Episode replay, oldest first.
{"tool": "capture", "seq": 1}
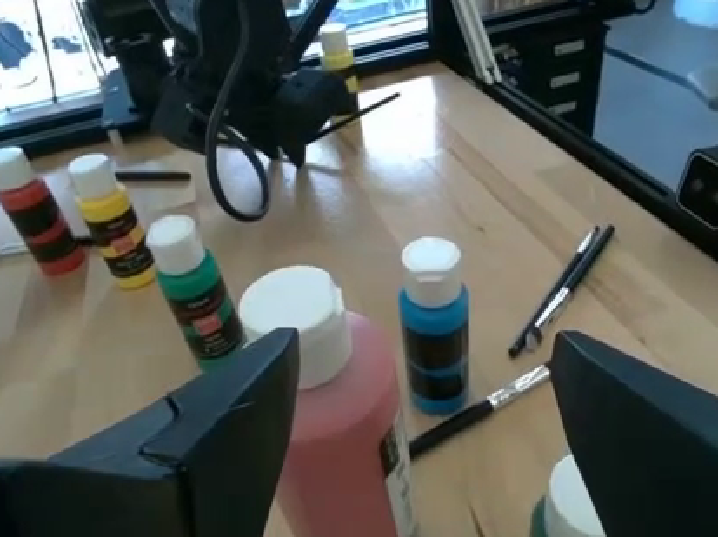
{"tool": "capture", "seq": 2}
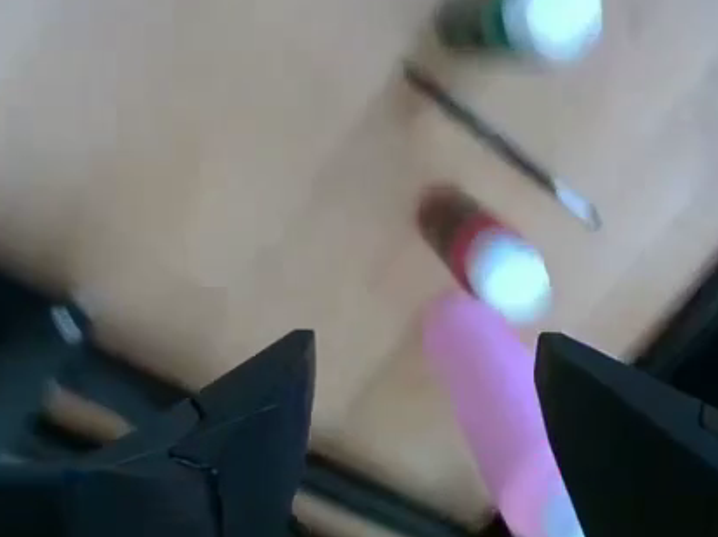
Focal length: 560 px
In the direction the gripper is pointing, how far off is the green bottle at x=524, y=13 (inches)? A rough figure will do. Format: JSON {"answer_in": 4}
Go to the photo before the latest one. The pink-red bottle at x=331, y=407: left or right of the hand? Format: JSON {"answer": "left"}
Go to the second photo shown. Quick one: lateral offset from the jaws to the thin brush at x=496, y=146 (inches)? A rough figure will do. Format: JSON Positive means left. {"left_in": -2}
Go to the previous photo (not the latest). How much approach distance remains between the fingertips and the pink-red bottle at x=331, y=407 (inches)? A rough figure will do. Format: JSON {"answer_in": 1}
